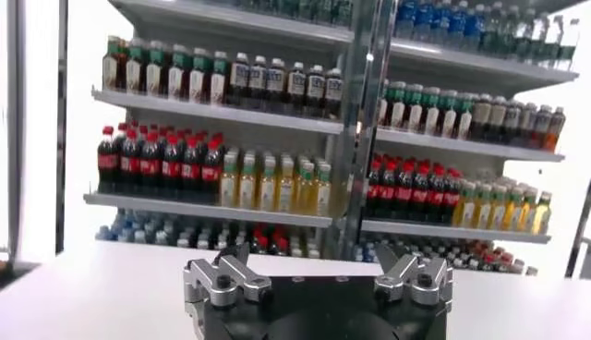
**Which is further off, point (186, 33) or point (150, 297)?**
Farther: point (186, 33)

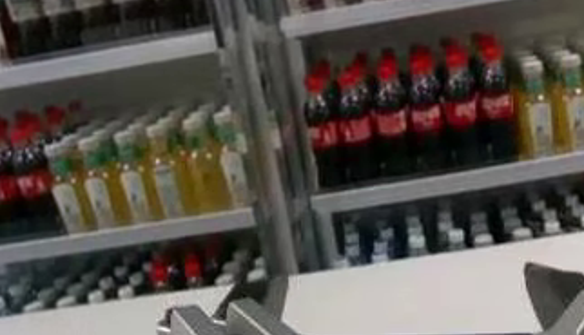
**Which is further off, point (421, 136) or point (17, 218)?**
Farther: point (17, 218)

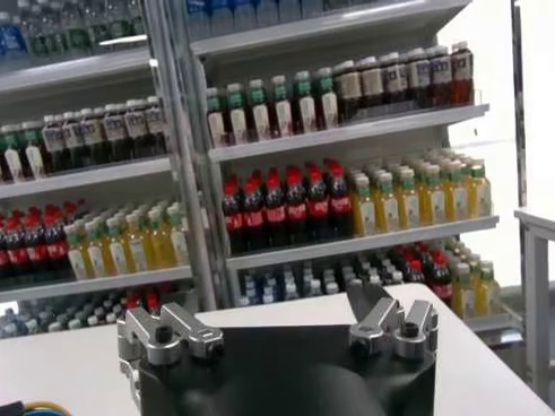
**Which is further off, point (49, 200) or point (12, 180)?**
Farther: point (49, 200)

